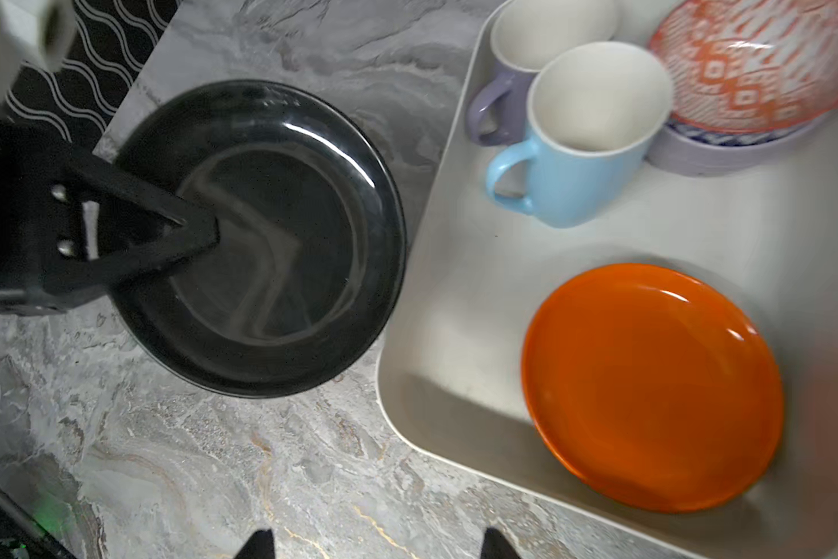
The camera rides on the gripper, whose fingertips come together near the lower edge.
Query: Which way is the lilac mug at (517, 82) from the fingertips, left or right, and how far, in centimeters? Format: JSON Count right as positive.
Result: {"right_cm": 11.1}
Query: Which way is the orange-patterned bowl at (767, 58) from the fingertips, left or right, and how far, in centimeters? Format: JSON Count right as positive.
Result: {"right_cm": 27.6}
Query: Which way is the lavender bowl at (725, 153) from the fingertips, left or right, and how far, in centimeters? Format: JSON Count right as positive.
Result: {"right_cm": 23.7}
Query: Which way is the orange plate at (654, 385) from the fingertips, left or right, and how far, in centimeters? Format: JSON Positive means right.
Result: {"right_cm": 19.4}
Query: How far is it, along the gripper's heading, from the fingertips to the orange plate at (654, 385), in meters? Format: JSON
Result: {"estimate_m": 0.156}
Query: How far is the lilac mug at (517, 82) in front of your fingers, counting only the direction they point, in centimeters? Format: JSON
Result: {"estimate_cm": 27.4}
